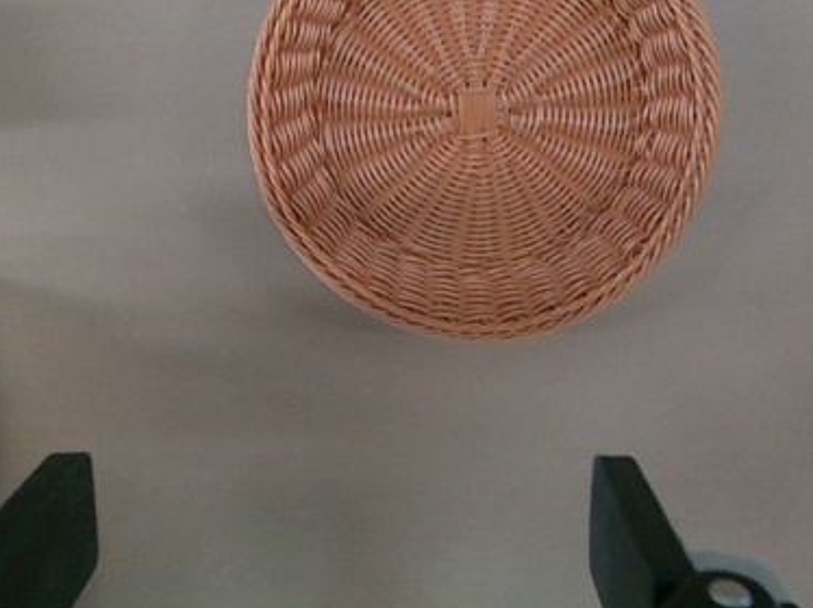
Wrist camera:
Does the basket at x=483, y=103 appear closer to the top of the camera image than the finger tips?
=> Yes.
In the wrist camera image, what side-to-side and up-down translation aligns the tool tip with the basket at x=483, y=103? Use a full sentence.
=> Getting the TCP in line with the basket takes 6 cm right and 5 cm up.
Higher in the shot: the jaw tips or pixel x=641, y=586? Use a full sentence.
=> The jaw tips are higher in the shot.
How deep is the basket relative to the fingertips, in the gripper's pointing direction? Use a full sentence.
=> Moving straight along its axis, the tool tip reaches the level of the basket after 41 cm.
